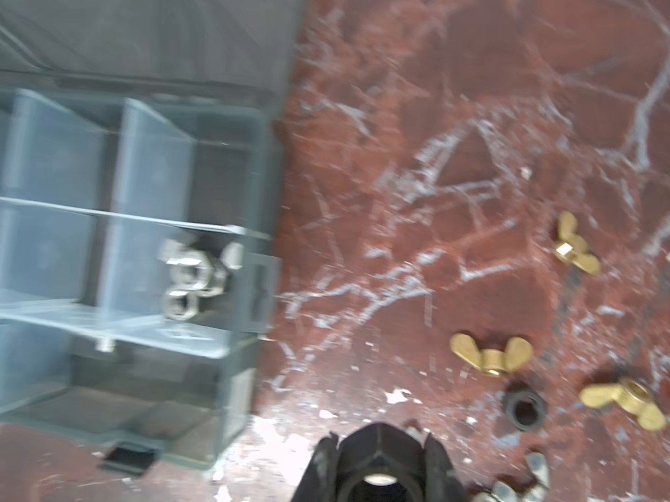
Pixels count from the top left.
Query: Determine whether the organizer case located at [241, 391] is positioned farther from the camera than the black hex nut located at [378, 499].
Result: yes
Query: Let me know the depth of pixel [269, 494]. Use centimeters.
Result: roughly 24.1 cm
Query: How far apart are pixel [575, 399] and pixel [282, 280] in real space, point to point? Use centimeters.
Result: roughly 20.9 cm
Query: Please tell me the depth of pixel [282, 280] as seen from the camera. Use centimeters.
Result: roughly 24.8 cm
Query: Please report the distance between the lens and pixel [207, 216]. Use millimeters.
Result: roughly 262 mm
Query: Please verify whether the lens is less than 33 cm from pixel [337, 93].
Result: yes
